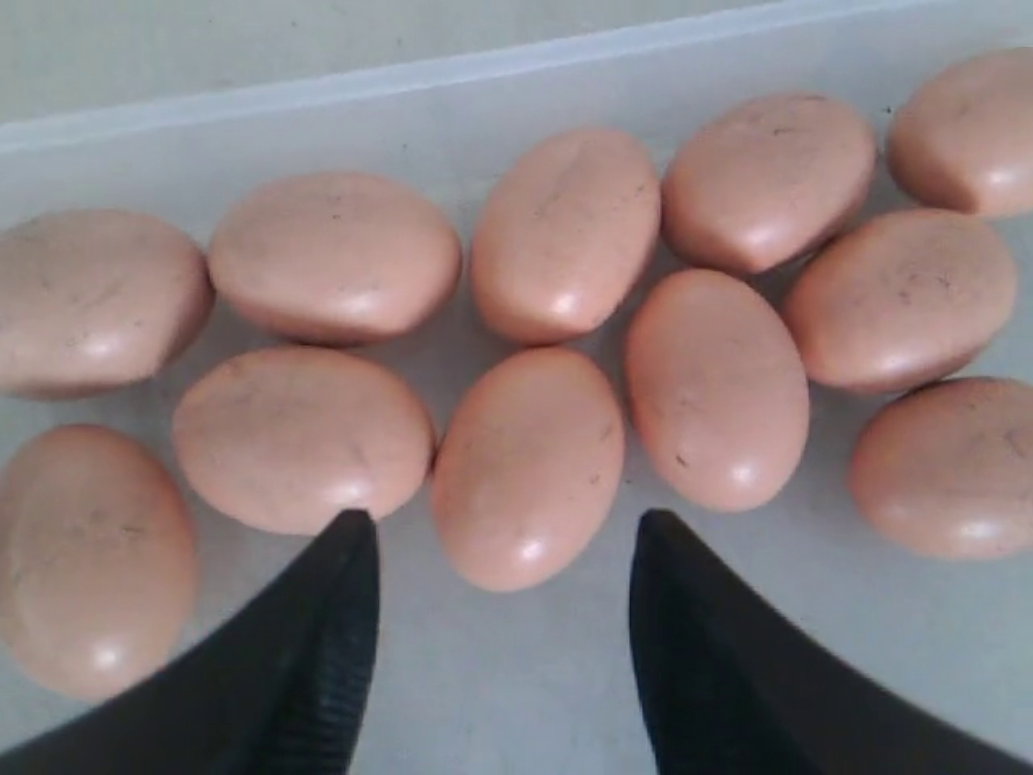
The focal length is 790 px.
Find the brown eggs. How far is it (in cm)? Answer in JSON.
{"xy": [528, 469], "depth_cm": 16.4}
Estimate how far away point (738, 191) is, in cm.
18.6
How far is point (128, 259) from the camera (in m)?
0.170
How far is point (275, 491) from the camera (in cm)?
16.6
